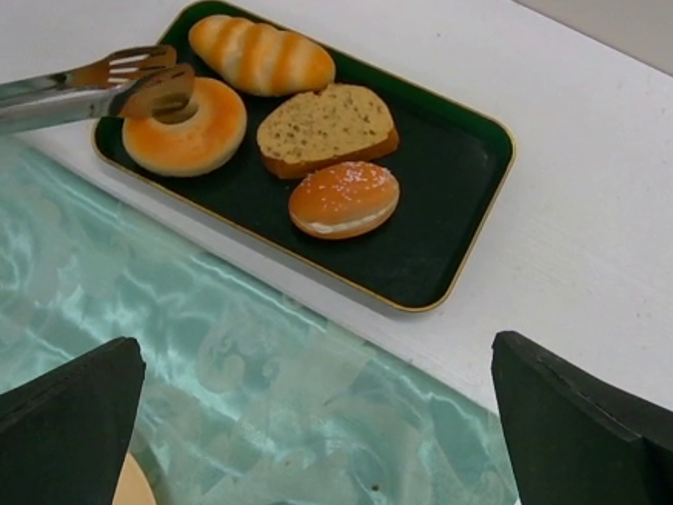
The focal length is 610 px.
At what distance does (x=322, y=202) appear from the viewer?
44.5 centimetres

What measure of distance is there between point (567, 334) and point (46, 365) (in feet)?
1.261

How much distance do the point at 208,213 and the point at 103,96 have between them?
115 mm

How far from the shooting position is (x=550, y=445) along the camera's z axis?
0.340 ft

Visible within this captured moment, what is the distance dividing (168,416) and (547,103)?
15.73 inches

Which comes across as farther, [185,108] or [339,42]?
[339,42]

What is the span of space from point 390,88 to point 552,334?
0.797ft

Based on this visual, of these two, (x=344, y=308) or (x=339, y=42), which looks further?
(x=339, y=42)

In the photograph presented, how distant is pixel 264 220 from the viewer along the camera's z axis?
48.3cm

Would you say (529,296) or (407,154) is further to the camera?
(407,154)

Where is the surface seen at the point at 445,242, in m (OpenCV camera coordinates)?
(0.085, -0.008, 0.477)

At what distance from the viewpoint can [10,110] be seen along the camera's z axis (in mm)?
395

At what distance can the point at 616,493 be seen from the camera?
0.077 m

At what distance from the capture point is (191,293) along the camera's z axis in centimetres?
45.7

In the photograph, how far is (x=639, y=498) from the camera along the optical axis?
0.230ft

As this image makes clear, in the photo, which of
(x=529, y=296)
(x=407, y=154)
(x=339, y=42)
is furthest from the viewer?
(x=339, y=42)

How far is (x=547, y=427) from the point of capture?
0.346ft

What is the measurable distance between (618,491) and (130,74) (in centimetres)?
41.0

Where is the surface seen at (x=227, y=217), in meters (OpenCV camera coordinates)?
(-0.086, -0.027, 0.483)

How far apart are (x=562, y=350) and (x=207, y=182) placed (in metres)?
0.305

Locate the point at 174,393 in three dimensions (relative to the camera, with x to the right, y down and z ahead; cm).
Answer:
(-11.5, 10.1, 43.2)

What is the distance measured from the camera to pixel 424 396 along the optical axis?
0.430m

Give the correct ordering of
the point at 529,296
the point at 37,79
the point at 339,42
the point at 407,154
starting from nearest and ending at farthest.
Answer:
the point at 37,79, the point at 529,296, the point at 407,154, the point at 339,42
